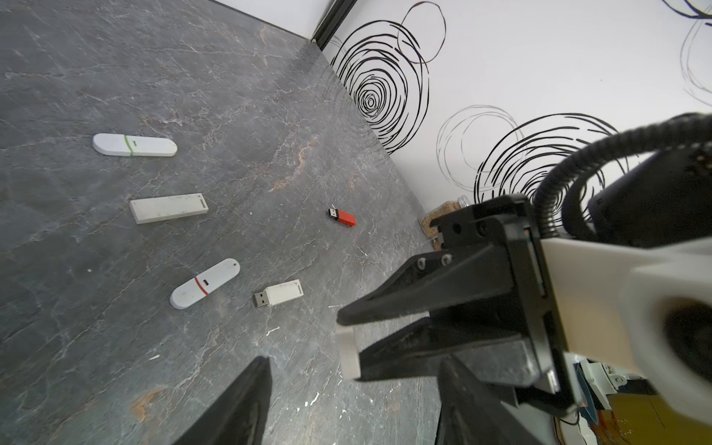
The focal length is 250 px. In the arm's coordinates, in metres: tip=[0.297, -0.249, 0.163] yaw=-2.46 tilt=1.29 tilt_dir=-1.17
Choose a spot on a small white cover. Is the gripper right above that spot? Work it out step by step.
Small white cover: at (349, 353)
Going straight down, the gripper lands at: (339, 369)
Offset right in the image ≈ 0.004 m
Offset up in the image ≈ 0.006 m
Image right, in the arm's axes = (cos(yaw), sin(yaw)) = (cos(-2.46), sin(-2.46)) = (-0.777, -0.630)
Image up, in the arm's axes = (-sin(yaw), cos(yaw)) = (0.630, -0.777)
Move = offset right × image right + offset up × image up = 0.004 × (-0.777, -0.630) + 0.006 × (0.630, -0.777) = (0.001, -0.007) m
Goal = tip + move = (0.297, -0.249) + (0.001, -0.007) = (0.298, -0.256) m
Distance to move = √(0.001² + (-0.007)²) = 0.007 m
Lined up (within 0.02 m)? 0.007 < 0.02, so yes
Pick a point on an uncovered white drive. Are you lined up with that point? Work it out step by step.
Uncovered white drive: at (277, 293)
Going straight down, the gripper lands at: (339, 369)
Offset right in the image ≈ 0.034 m, after correcting for the viewing angle (in raw pixels, the point is left of the landing spot)
Offset up in the image ≈ 0.092 m
Image right, in the arm's axes = (cos(yaw), sin(yaw)) = (cos(-2.46), sin(-2.46)) = (-0.777, -0.630)
Image up, in the arm's axes = (-sin(yaw), cos(yaw)) = (0.630, -0.777)
Move = offset right × image right + offset up × image up = 0.034 × (-0.777, -0.630) + 0.092 × (0.630, -0.777) = (0.032, -0.093) m
Goal = tip + move = (0.297, -0.249) + (0.032, -0.093) = (0.329, -0.342) m
Distance to move = √(0.032² + (-0.093)²) = 0.098 m
Lined up (within 0.02 m)? 0.098 ≥ 0.02, so no
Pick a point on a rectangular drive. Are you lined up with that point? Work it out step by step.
Rectangular drive: at (169, 208)
Going straight down, the gripper lands at: (339, 369)
Offset right in the image ≈ -0.081 m
Offset up in the image ≈ 0.130 m
Image right, in the arm's axes = (cos(yaw), sin(yaw)) = (cos(-2.46), sin(-2.46)) = (-0.777, -0.630)
Image up, in the arm's axes = (-sin(yaw), cos(yaw)) = (0.630, -0.777)
Move = offset right × image right + offset up × image up = -0.081 × (-0.777, -0.630) + 0.130 × (0.630, -0.777) = (0.145, -0.050) m
Goal = tip + move = (0.297, -0.249) + (0.145, -0.050) = (0.442, -0.299) m
Distance to move = √(0.145² + (-0.050)²) = 0.153 m
Lined up (within 0.02 m)? 0.153 ≥ 0.02, so no
